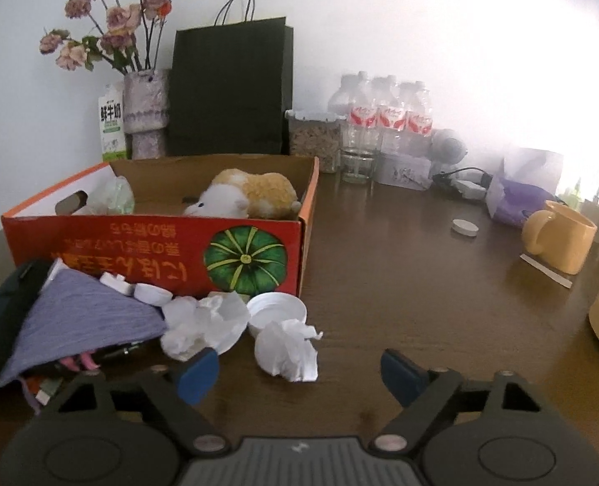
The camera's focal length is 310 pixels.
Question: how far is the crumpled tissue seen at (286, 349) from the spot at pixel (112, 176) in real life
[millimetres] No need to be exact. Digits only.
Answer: 424

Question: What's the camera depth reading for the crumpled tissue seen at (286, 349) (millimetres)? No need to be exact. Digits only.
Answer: 164

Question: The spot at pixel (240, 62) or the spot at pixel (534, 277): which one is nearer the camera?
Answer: spot at pixel (534, 277)

